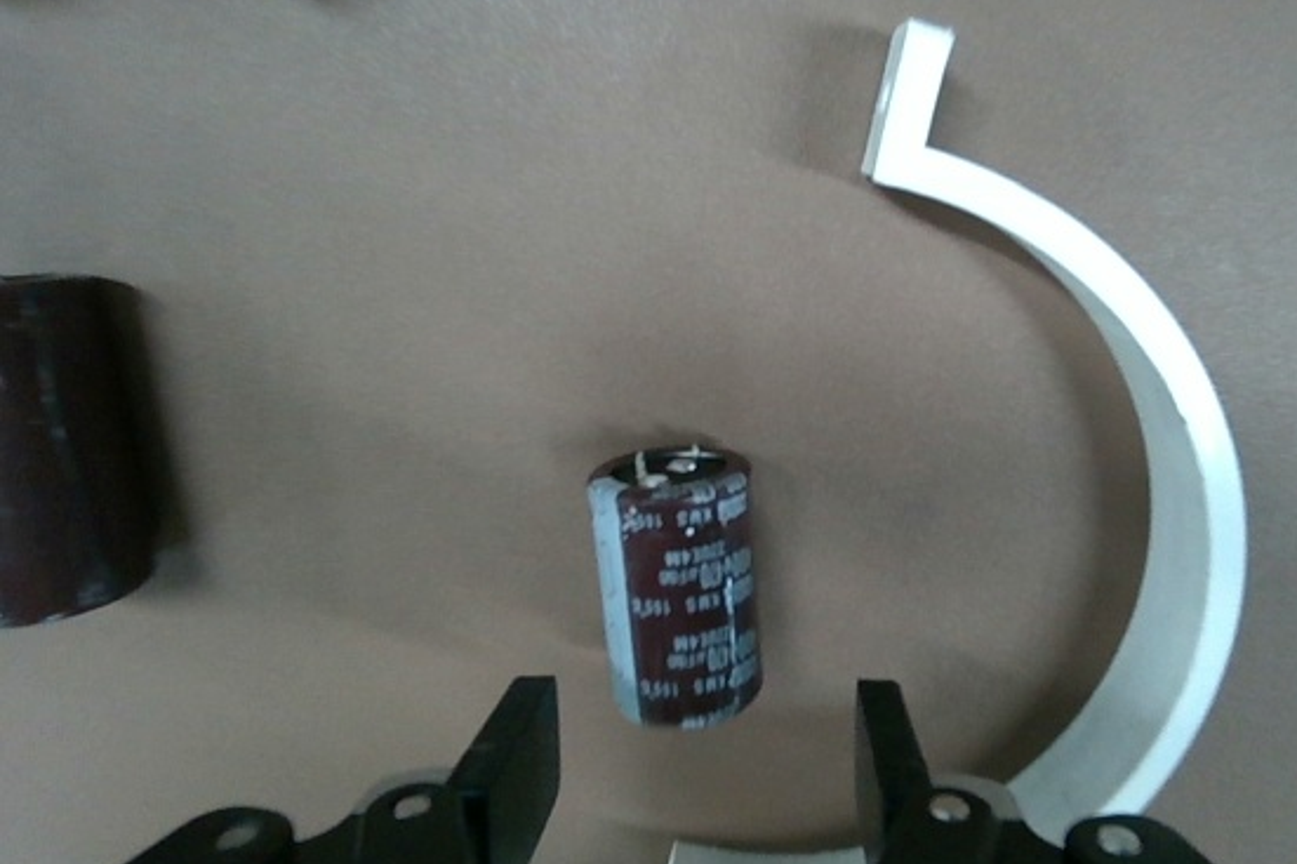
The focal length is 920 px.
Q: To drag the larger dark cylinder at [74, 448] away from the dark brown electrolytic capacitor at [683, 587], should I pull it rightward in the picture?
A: no
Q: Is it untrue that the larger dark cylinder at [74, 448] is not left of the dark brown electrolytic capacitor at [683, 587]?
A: yes
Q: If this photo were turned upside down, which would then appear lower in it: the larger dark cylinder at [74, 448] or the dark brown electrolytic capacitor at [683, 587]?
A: the larger dark cylinder
